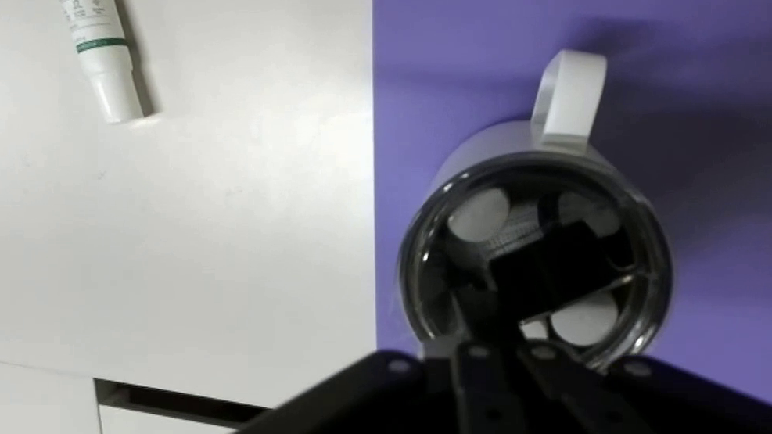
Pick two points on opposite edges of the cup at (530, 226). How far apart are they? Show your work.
True size: about 7.5 cm
Edge pixels: (398, 271), (638, 190)
Size in the image = sqrt((638 - 398)^2 + (271 - 190)^2) = 253 px
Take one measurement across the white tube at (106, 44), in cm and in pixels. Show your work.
True size: about 2.2 cm
Edge pixels: (78, 54), (124, 39)
Size in the image = sqrt((124 - 78)^2 + (54 - 39)^2) = 48 px
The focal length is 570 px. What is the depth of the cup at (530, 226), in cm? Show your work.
Distance from the camera = focal length * true size / size in the image = 570 * 7.5 / 253 = 16.9 cm
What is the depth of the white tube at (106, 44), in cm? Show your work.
Distance from the camera = focal length * true size / size in the image = 570 * 2.2 / 48 = 26.1 cm
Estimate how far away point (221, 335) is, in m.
0.334
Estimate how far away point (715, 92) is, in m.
0.239
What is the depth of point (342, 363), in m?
0.324
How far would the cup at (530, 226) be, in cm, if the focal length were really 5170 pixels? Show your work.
Distance from the camera = focal length * true size / size in the image = 5170 * 7.5 / 253 = 153.3 cm
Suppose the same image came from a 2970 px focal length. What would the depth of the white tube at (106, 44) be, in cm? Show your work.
Distance from the camera = focal length * true size / size in the image = 2970 * 2.2 / 48 = 136.1 cm
